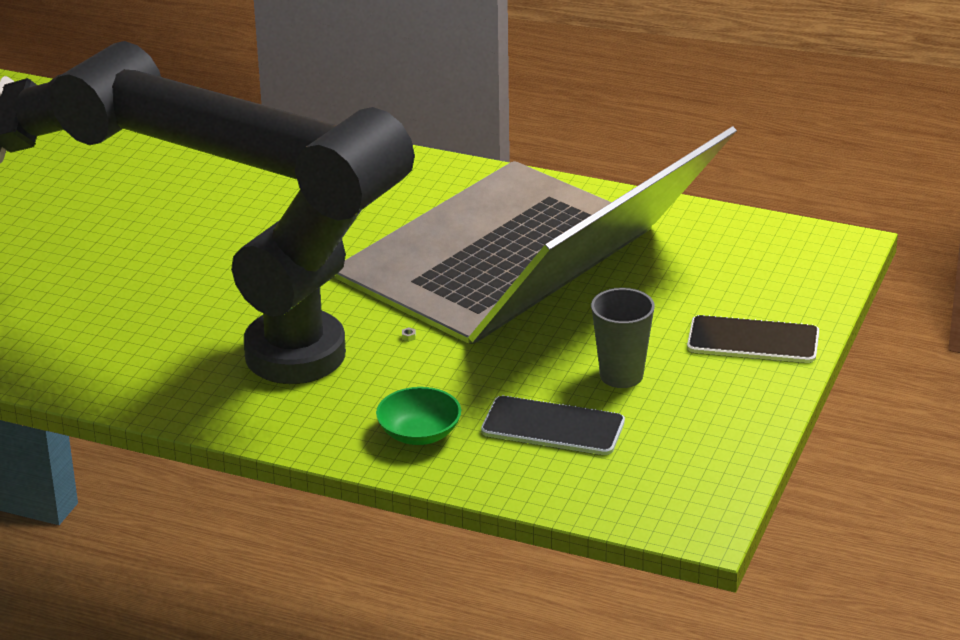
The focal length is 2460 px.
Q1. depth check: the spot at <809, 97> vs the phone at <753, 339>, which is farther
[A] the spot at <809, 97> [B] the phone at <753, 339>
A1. [A] the spot at <809, 97>

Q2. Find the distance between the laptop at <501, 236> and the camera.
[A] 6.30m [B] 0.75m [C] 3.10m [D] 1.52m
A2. [C] 3.10m

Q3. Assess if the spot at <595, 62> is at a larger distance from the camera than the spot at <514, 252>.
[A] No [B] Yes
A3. [B] Yes

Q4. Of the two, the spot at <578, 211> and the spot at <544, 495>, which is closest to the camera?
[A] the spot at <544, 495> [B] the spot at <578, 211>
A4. [A] the spot at <544, 495>

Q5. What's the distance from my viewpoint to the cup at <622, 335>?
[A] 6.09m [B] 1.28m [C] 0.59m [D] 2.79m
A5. [D] 2.79m

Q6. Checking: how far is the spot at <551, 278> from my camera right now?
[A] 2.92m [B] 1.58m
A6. [A] 2.92m

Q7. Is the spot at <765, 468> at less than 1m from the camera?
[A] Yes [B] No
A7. [B] No

